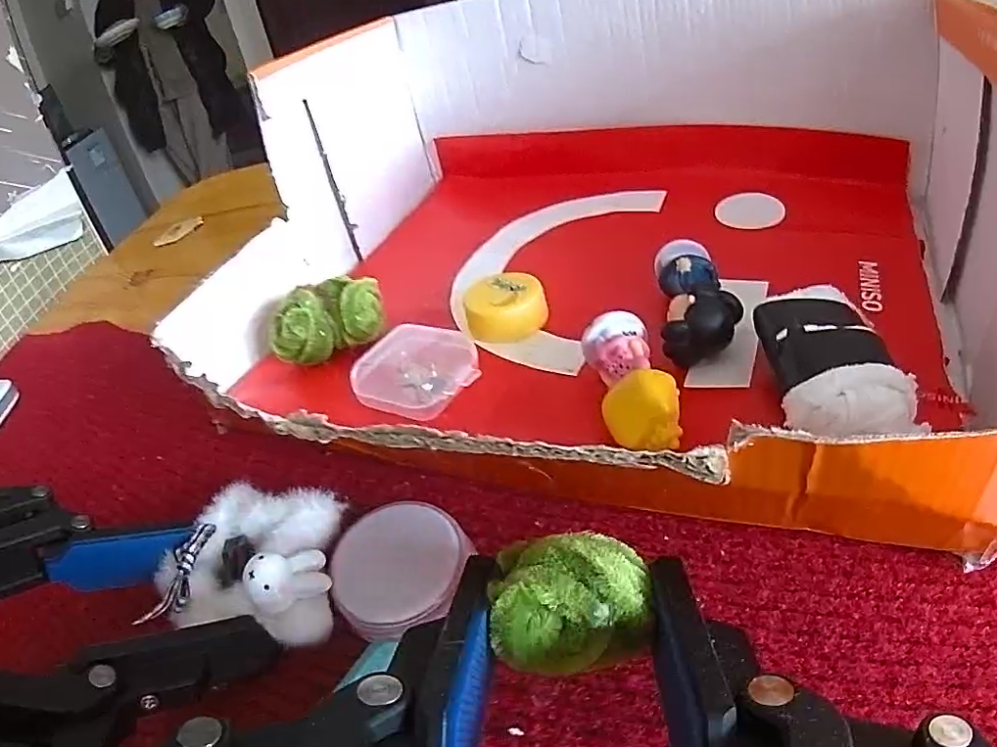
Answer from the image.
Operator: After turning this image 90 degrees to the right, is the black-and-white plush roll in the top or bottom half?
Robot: bottom
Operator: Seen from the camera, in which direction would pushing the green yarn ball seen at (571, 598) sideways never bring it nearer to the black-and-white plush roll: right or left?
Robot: left
